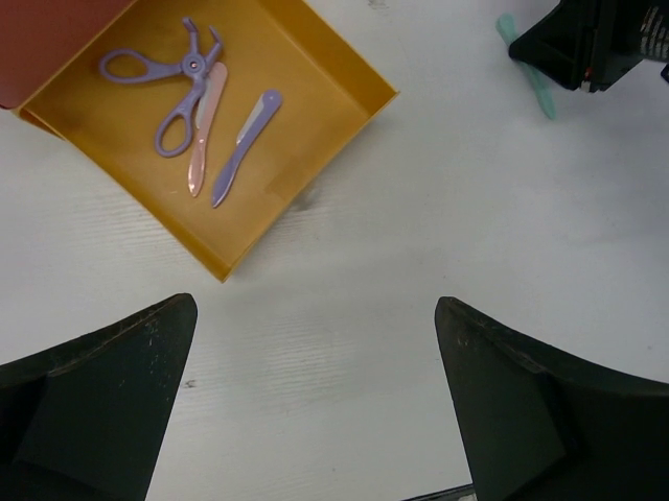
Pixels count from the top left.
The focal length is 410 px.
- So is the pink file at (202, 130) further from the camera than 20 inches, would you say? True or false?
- False
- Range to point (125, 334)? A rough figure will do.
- About 10 centimeters
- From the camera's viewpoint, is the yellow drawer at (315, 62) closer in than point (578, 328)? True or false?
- True
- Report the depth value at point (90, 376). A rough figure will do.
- About 9 centimeters
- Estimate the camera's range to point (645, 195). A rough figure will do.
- About 40 centimeters
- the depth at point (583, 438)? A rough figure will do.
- About 6 centimeters
